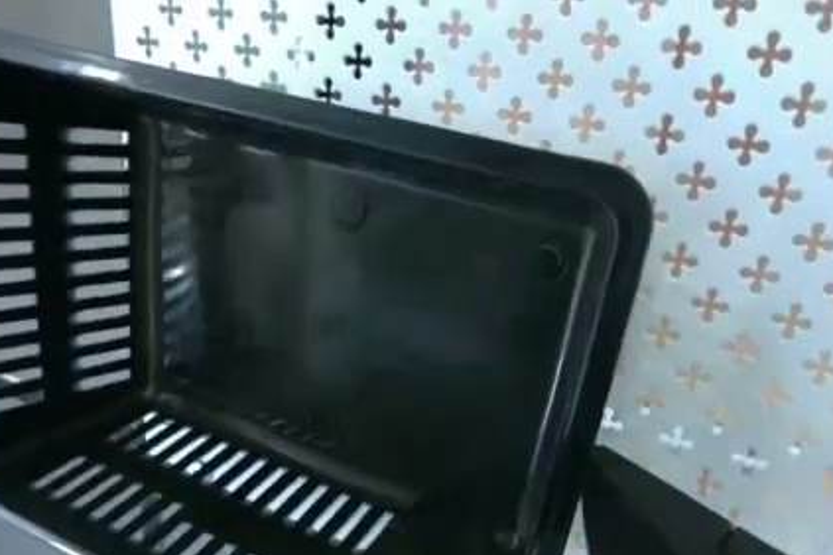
Query: Guess how far the small black slatted basket at (241, 372) is from the lens. Use a full sentence.
Result: The range from the camera to the small black slatted basket at (241, 372) is 177 millimeters.
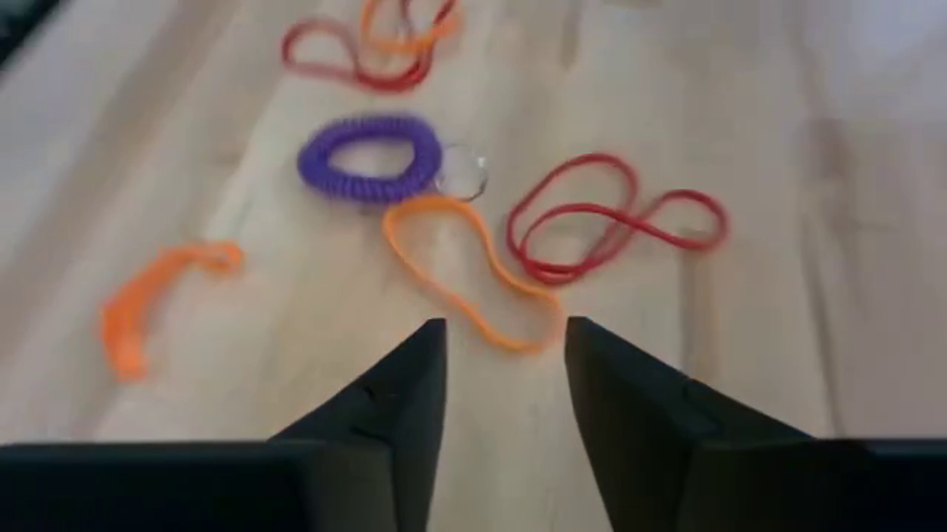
Query: Guess how far the purple coil at (372, 154) is from the lens. Use a full sentence.
Result: The range from the camera to the purple coil at (372, 154) is 198 millimeters.
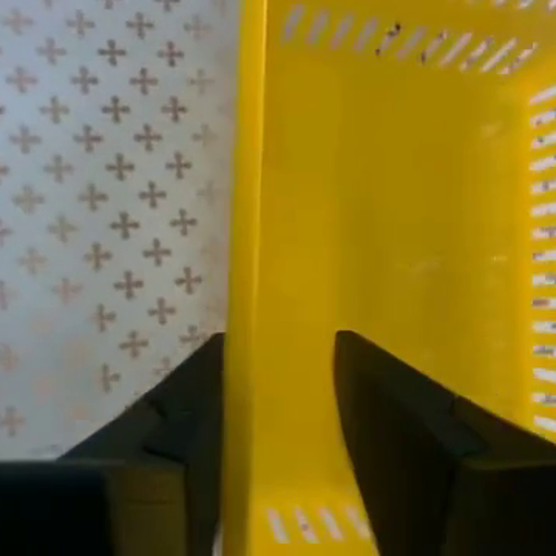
Query: Guess how far the white perforated metal rack at (64, 216) is from the lens. Use a full sentence.
Result: The range from the camera to the white perforated metal rack at (64, 216) is 132 millimeters.
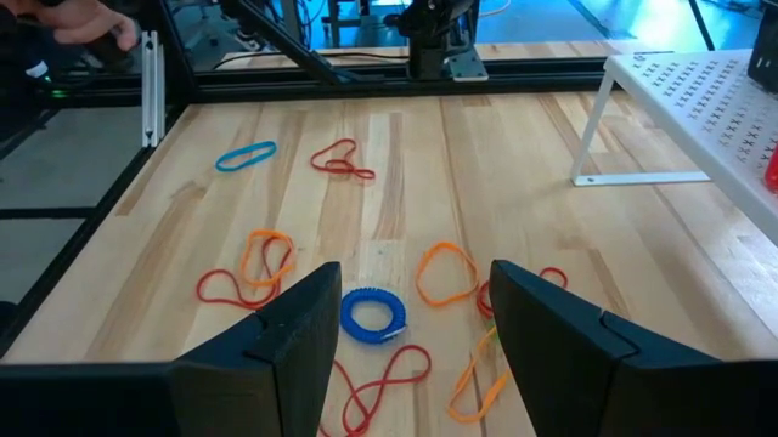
Query: Guess how far the blue coil at (370, 312) is from the lens. Use a full sentence.
Result: The range from the camera to the blue coil at (370, 312) is 321 millimeters.
